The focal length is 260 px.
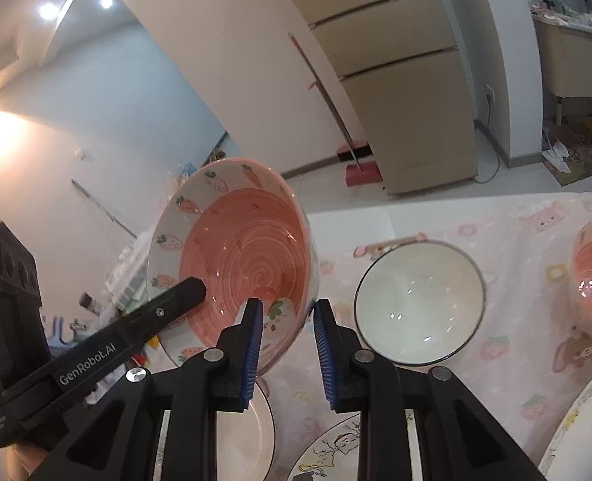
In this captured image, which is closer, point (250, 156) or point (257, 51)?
point (257, 51)

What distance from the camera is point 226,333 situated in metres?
0.092

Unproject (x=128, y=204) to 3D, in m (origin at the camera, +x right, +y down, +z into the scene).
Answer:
(-1.590, -0.343, 2.081)

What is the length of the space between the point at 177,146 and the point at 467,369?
3152 millimetres

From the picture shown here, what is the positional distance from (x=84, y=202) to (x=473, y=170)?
279.5 centimetres

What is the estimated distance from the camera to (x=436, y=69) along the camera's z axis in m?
0.715

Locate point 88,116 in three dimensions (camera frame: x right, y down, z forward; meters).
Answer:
(-1.985, -1.194, 1.668)

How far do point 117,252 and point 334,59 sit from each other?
2.222 m

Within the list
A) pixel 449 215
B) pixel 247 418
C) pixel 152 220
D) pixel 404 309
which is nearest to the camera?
pixel 404 309

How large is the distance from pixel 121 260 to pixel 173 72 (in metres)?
3.251

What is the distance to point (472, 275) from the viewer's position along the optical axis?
18.2 cm

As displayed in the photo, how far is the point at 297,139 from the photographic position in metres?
1.622

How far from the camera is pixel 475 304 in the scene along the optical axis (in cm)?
16.8

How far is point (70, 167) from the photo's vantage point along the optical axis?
1.544 meters

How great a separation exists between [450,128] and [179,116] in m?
2.932

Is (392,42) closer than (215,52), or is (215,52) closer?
(392,42)

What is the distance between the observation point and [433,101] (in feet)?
2.720

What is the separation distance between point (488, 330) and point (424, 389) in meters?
0.199

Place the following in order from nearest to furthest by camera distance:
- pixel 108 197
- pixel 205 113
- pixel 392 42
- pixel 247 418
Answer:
1. pixel 247 418
2. pixel 392 42
3. pixel 108 197
4. pixel 205 113

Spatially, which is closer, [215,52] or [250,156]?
[215,52]

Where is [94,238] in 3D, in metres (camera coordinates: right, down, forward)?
(-1.733, -0.014, 1.739)

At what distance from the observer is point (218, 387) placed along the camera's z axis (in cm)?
6.6

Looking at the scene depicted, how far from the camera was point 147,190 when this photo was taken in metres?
2.275
